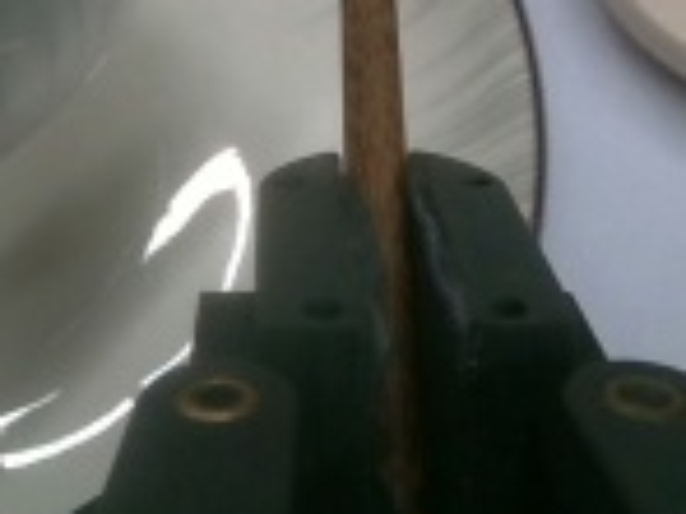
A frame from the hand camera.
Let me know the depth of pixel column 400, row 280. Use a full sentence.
Pixel column 400, row 280 appears at a camera distance of 3.8 inches.
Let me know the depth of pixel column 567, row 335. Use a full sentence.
Pixel column 567, row 335 appears at a camera distance of 3.0 inches.
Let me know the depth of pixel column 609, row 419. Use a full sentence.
Pixel column 609, row 419 appears at a camera distance of 2.7 inches.
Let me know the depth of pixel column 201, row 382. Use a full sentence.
Pixel column 201, row 382 appears at a camera distance of 2.9 inches.
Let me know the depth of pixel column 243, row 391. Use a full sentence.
Pixel column 243, row 391 appears at a camera distance of 2.8 inches.
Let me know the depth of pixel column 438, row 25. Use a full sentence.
Pixel column 438, row 25 appears at a camera distance of 5.8 inches.
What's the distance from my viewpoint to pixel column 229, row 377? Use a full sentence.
The distance between the camera and pixel column 229, row 377 comes out to 2.9 inches.
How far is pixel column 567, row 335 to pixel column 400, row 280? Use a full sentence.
Measured in 3D, the distance from pixel column 567, row 335 to pixel column 400, row 280 is 0.9 inches.
